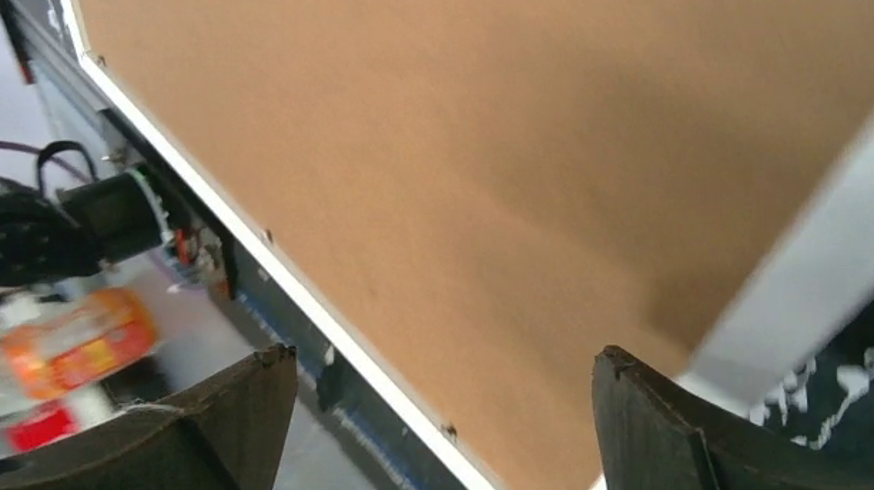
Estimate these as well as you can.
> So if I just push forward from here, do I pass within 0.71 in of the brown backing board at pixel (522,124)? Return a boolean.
False
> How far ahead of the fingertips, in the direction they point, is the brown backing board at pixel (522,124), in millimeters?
54
